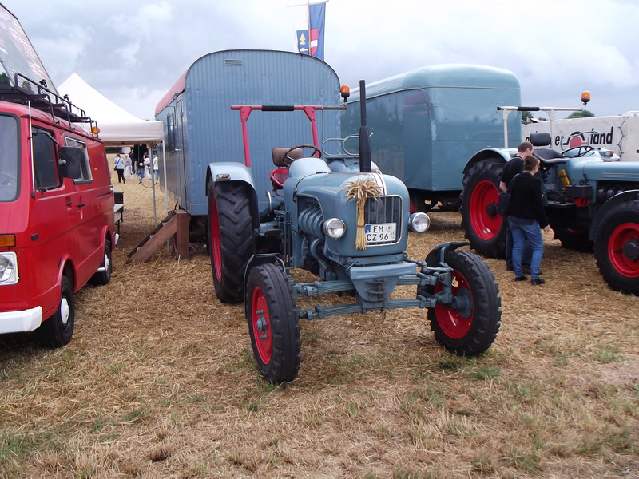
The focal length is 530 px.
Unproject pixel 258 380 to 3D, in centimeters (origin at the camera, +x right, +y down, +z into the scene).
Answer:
(-39, 89, 339)

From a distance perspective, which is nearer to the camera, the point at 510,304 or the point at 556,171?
the point at 510,304

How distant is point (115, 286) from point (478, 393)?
4.40m

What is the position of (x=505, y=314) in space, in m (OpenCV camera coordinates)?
(1.64, 0.66, 4.73)

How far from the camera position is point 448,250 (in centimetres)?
374

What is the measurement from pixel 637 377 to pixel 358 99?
8.03 m

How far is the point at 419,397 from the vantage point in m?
3.14

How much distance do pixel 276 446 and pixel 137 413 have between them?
0.89m

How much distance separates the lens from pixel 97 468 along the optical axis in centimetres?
249

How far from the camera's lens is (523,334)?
422 centimetres

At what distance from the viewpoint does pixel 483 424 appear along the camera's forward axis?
282 centimetres

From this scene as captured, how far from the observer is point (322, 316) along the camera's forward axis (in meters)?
3.29

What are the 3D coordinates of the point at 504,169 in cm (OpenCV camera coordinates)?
(207, -78, 599)

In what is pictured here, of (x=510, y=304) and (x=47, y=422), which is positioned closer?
(x=47, y=422)

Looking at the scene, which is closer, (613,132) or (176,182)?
(176,182)

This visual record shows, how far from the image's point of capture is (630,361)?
3.64 m

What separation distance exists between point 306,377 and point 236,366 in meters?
0.51

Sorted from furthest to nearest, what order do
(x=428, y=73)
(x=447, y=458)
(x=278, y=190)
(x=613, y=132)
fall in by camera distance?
(x=613, y=132) → (x=428, y=73) → (x=278, y=190) → (x=447, y=458)

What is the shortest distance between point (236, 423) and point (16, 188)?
2148 mm

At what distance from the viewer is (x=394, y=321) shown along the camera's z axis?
4.59 meters

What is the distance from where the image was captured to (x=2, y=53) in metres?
5.09

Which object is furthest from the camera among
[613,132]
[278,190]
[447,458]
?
[613,132]

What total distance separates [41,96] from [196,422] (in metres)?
2.87
